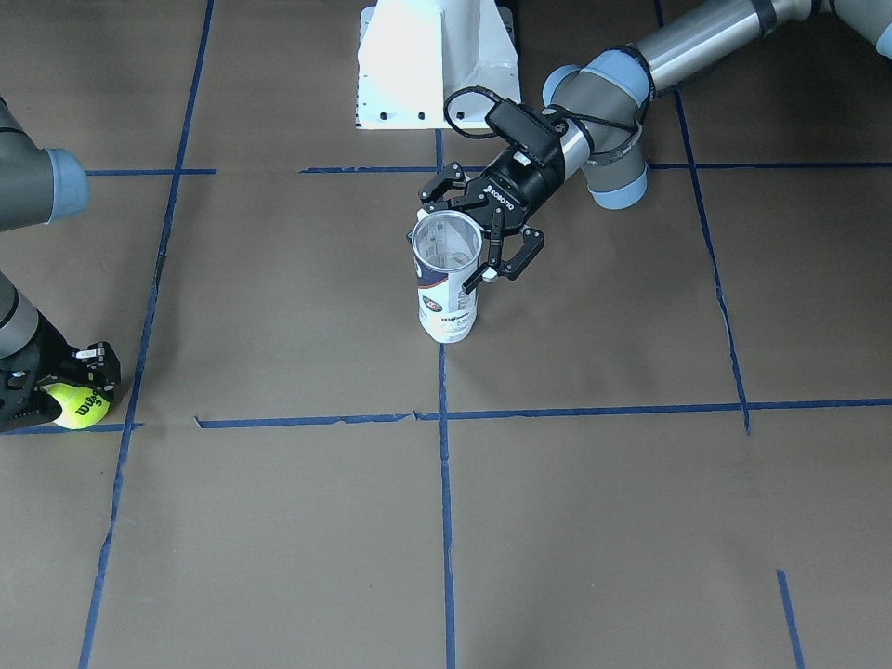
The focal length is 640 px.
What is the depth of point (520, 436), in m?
0.83
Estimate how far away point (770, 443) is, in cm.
84.1
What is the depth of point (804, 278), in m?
0.94
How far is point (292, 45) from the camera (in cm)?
108.7
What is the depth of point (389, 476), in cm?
80.1
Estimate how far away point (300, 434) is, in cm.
81.6
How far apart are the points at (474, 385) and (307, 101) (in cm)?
55.8
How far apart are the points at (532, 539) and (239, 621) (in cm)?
34.9
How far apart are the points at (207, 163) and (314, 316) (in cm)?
31.3
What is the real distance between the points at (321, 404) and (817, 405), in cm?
66.1
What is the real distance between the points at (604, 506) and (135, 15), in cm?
110.9
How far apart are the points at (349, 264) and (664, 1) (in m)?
0.78
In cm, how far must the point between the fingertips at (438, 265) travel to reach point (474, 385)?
20.0
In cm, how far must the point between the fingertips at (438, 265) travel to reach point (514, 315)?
21.0
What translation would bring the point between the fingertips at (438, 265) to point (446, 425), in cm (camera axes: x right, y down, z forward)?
0.2, 19.3, 11.3
